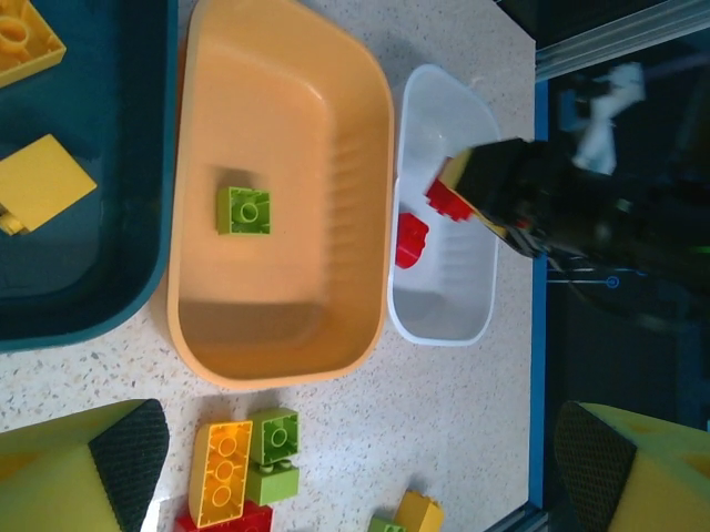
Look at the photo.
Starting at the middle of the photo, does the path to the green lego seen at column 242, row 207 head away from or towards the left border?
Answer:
Towards
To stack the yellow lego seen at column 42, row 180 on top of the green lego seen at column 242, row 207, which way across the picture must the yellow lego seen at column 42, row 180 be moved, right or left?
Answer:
Right
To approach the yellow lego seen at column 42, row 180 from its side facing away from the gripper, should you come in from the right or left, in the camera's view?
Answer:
Left
